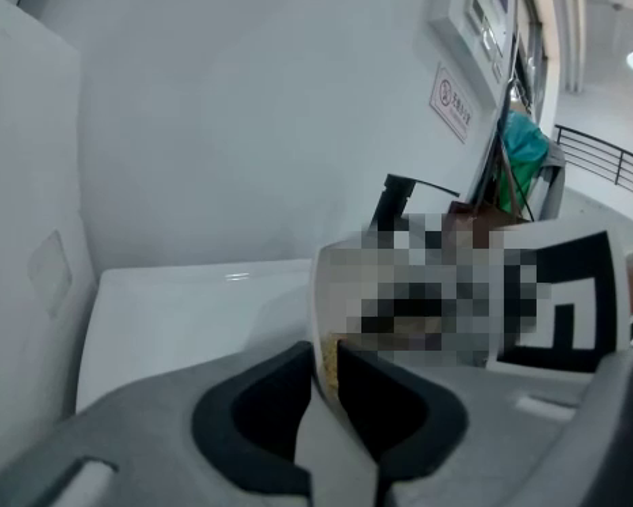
i need the depth for pixel (x=156, y=305)
Report lengths in mm. Just the number.
168
Locate a pale wall with one point.
(x=231, y=76)
